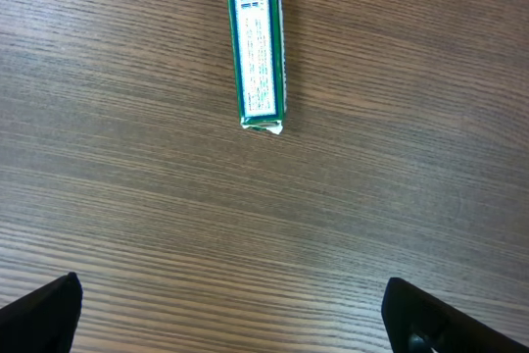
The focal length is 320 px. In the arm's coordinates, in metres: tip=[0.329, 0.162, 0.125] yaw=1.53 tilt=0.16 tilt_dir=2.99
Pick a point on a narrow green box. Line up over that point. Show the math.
Narrow green box: at (258, 60)
Where the gripper would land: (229, 173)
Offset right in the image: about 0.016 m
Offset up in the image: about 0.074 m
Image right, in the arm's axes = (cos(yaw), sin(yaw)) = (cos(1.53), sin(1.53)) = (0.041, 0.999)
Image up, in the arm's axes = (-sin(yaw), cos(yaw)) = (-0.999, 0.041)
Move = offset right * image right + offset up * image up = 0.016 * (0.041, 0.999) + 0.074 * (-0.999, 0.041) = (-0.073, 0.019) m
New position = tip + move = (0.329, 0.162) + (-0.073, 0.019) = (0.256, 0.181) m
Length of the move = sqrt((-0.073)^2 + 0.019^2) = 0.075 m
Lined up before the move (within 0.02 m)? 0.075 >= 0.02, so no
